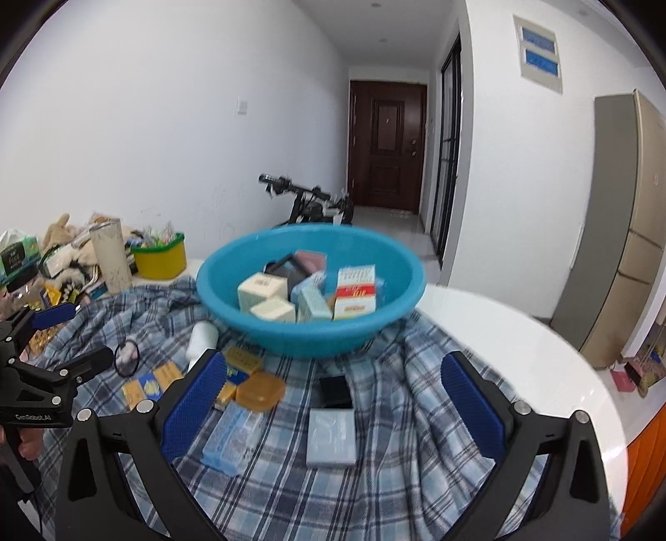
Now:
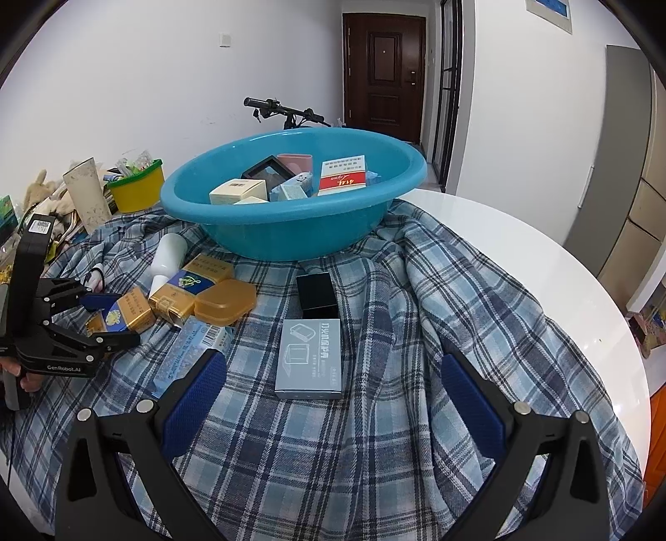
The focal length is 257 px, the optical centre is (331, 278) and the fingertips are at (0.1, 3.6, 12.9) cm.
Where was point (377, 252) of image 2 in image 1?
[382, 353]
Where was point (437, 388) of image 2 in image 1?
[425, 458]
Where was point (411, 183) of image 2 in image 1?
[414, 300]
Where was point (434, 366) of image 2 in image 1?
[423, 444]
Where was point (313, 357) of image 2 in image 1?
[334, 438]
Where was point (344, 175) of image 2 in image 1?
[357, 287]
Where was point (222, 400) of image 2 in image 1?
[260, 467]
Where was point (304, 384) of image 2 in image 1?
[328, 457]
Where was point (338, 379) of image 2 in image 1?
[353, 454]
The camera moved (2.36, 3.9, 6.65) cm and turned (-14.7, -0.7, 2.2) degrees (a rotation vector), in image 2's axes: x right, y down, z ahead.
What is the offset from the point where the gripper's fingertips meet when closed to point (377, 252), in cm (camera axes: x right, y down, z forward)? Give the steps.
In image 1: (382, 353)
Lens distortion: too large to triangulate
Estimated depth ≈ 27.1 cm
Right of the camera = (x - centre x) · depth / focal length = (377 - 331) · 27.1 / 257 = 4.9 cm
Down from the camera = (y - centre y) · depth / focal length = (252 - 278) · 27.1 / 257 = -2.7 cm
From the fingertips = (right, down, depth) - fingertips = (4.9, -2.7, 27.1) - (0.1, 3.6, 12.9) = (4.8, -6.3, 14.2) cm
Between the fingers? no
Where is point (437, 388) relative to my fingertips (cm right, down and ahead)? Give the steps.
In image 1: (425, 458)
Lens distortion: too large to triangulate
Estimated depth ≈ 15.1 cm
Right of the camera ≈ 7.1 cm
Down from the camera ≈ 7.4 cm
From the fingertips = (right, down, depth) - fingertips = (7.1, 7.4, 15.1) - (0.1, 3.6, 12.9) = (7.0, 3.8, 2.2) cm
Between the fingers? no
